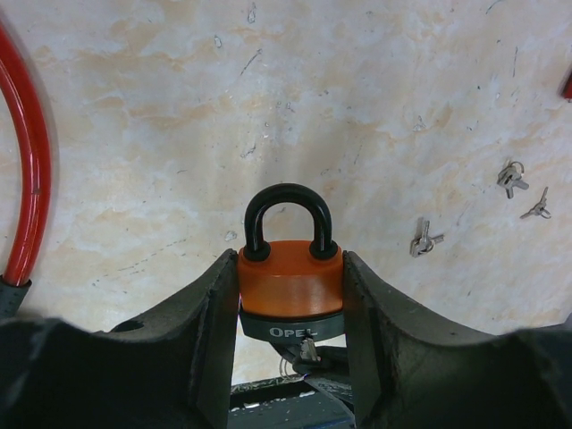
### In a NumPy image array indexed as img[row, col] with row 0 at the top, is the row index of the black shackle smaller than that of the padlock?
yes

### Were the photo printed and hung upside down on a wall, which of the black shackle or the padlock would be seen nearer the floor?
the black shackle

